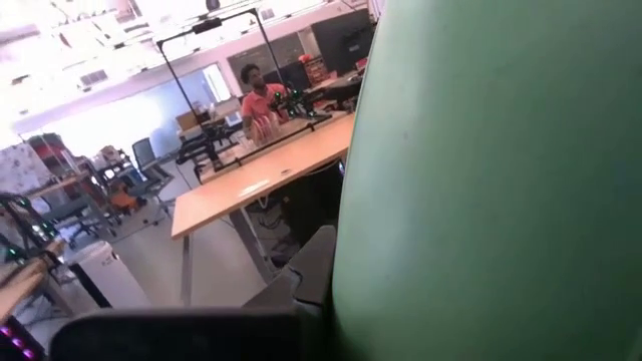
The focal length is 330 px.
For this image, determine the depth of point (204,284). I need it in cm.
roughly 261.9 centimetres
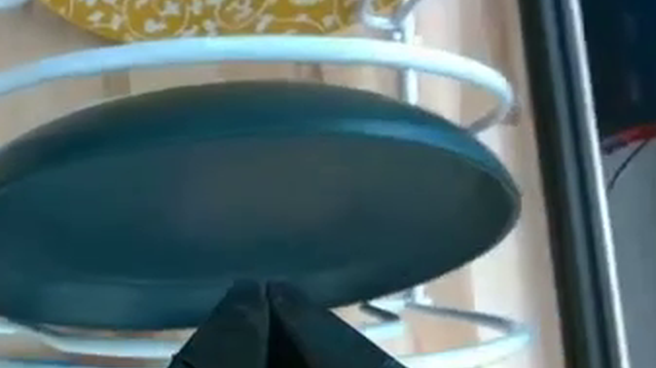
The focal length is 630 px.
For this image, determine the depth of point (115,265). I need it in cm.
roughly 15.9 centimetres
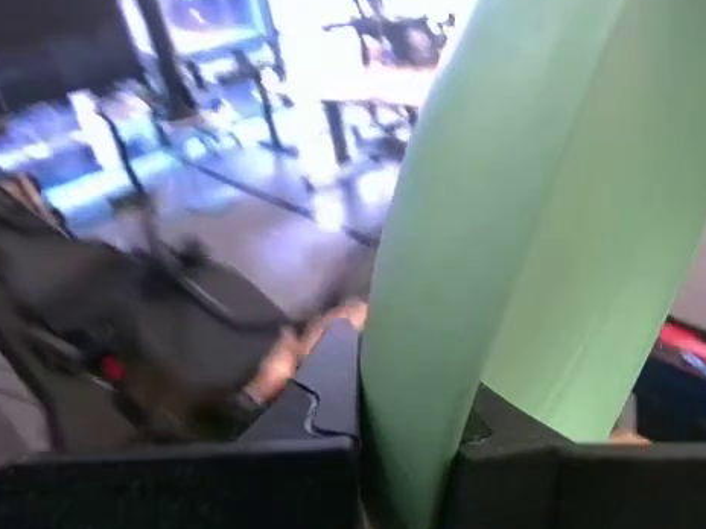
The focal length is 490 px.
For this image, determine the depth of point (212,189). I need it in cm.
roughly 368.0 centimetres
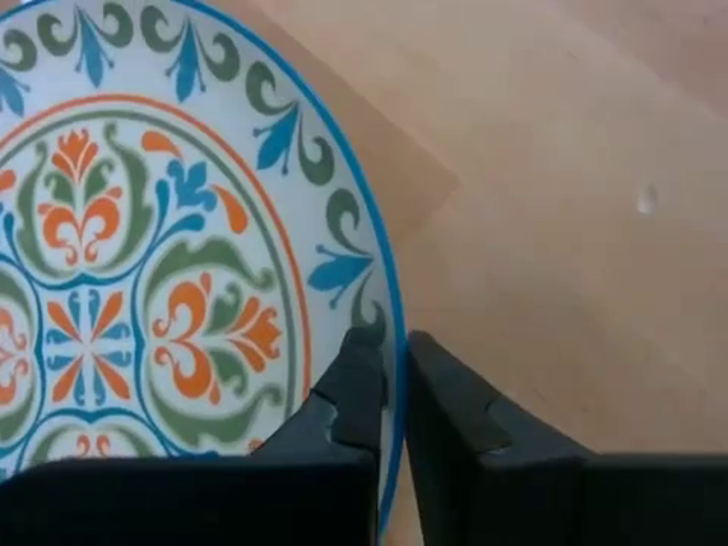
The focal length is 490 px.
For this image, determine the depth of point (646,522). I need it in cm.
roughly 3.7 centimetres
